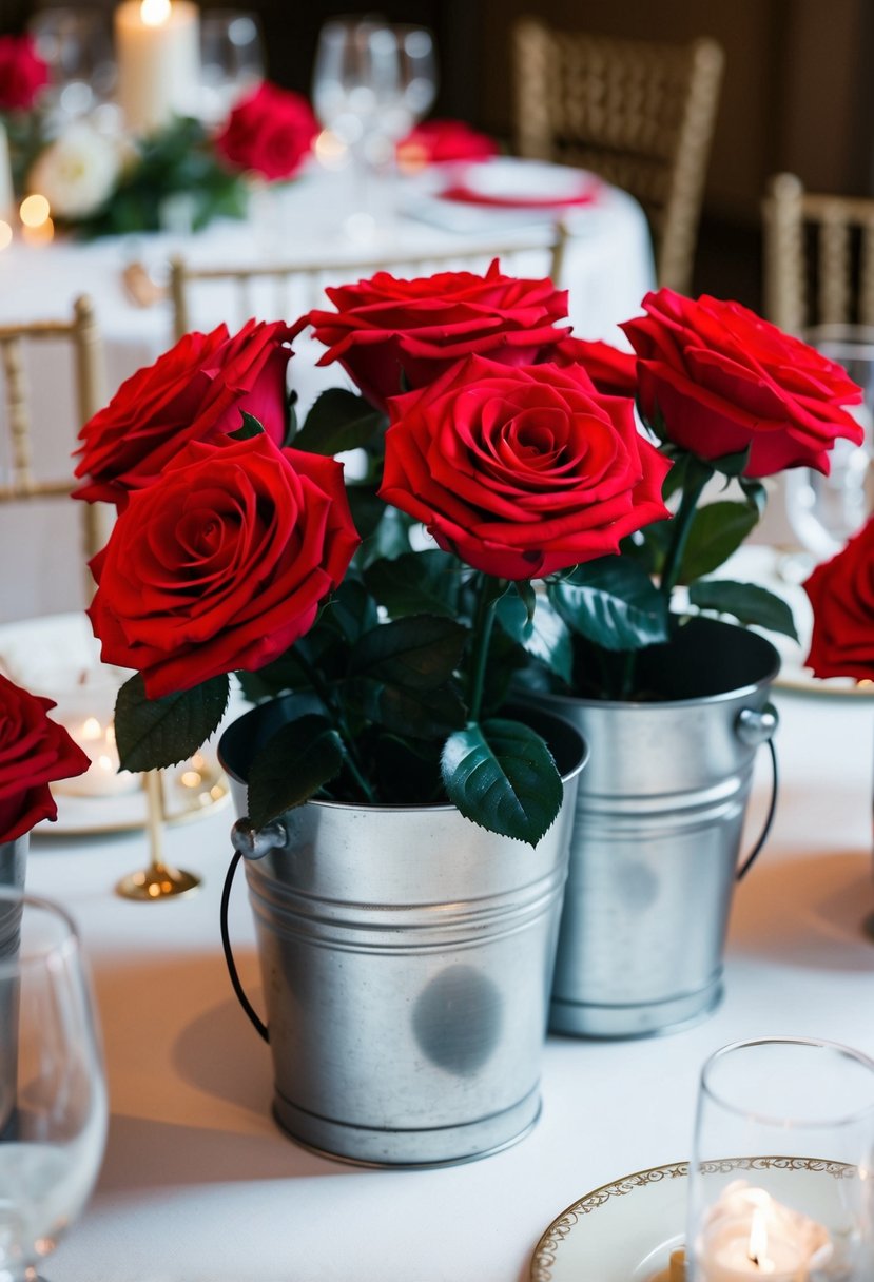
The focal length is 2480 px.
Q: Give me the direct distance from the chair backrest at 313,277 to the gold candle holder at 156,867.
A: 0.95 meters.
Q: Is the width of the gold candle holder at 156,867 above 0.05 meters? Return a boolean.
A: False
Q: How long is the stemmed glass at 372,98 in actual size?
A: 0.22 meters.
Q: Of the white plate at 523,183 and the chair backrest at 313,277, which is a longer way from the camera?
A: The white plate.
